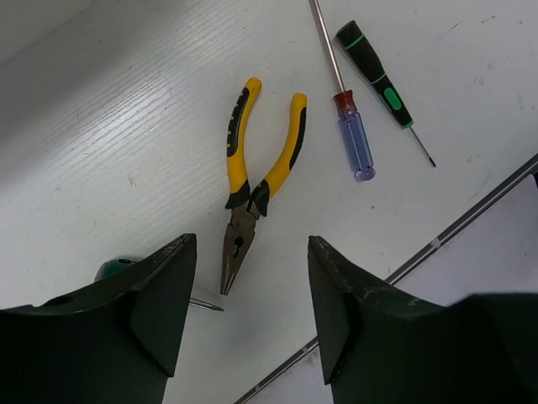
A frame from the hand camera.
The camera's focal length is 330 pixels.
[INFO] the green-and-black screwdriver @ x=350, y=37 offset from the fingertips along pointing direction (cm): 18
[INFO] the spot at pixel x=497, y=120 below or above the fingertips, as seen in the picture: above
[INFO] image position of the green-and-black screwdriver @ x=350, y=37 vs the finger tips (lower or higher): higher
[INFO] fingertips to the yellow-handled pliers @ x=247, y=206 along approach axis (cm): 8
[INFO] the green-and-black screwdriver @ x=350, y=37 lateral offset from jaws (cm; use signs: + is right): 7
